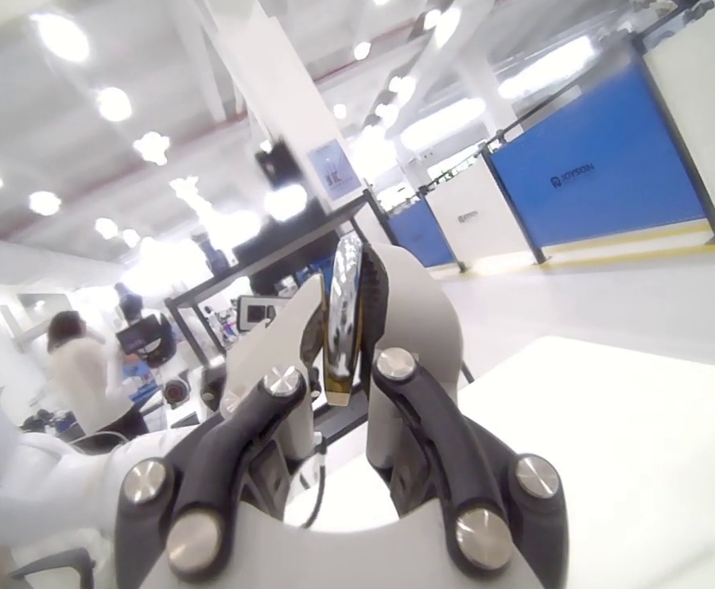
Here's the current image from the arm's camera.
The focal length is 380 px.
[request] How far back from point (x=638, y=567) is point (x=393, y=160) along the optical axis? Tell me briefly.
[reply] by 5.95 m
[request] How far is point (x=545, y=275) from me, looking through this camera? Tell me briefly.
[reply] Somewhere near 2.99 m.
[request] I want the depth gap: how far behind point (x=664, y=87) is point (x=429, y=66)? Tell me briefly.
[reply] Around 3.98 m deeper.
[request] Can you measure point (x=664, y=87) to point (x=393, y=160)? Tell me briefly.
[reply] I get 4.73 m.
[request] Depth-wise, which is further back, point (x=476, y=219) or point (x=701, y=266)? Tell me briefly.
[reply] Point (x=476, y=219), by depth.
